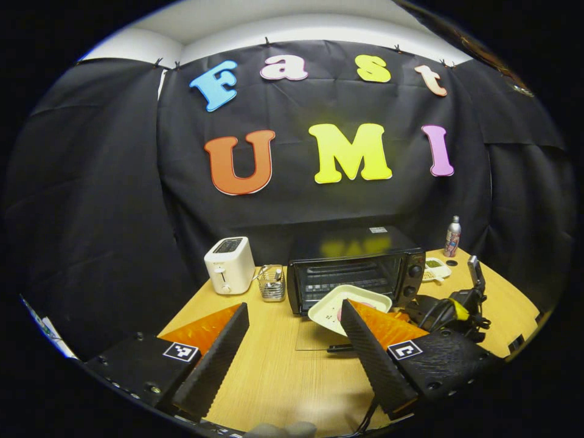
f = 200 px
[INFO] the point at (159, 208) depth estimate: 67cm
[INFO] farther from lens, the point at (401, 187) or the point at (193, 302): The point at (401, 187)
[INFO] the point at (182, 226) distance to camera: 78cm
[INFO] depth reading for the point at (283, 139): 73cm
